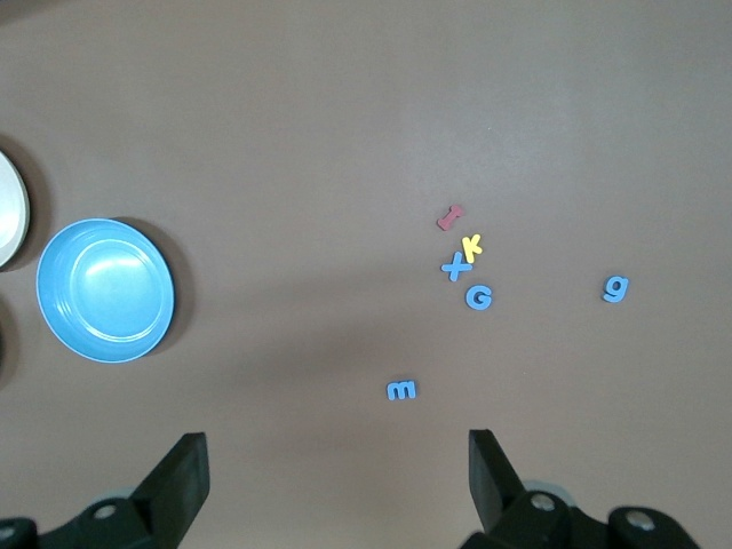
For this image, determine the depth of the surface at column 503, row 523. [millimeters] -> 99 millimeters.
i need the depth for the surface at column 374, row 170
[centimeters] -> 55.7 centimeters.
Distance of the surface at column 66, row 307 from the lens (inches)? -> 24.3 inches.
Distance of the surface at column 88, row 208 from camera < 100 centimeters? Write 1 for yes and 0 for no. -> 1
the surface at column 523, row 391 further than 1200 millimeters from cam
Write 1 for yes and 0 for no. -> 0
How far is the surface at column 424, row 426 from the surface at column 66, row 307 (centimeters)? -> 52.7 centimeters.
